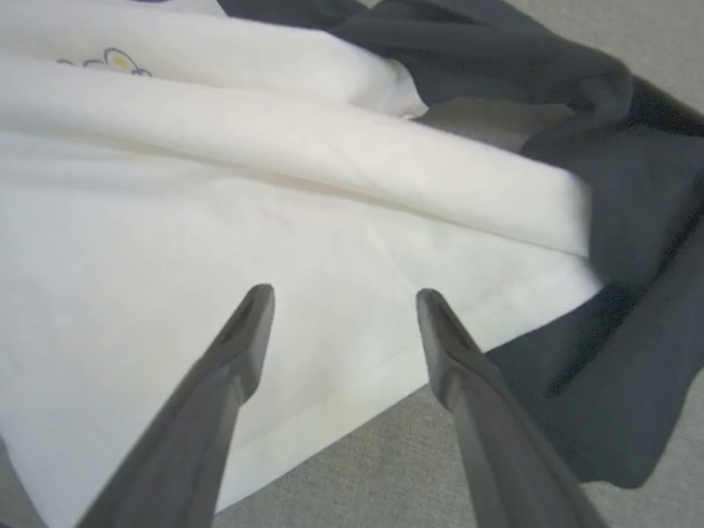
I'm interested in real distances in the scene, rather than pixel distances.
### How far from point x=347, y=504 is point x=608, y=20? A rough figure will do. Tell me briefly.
Somewhere around 12 inches.

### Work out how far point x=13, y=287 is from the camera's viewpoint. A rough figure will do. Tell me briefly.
Somewhere near 6 inches.

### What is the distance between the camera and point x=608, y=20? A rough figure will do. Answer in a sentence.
It's about 8 inches away.

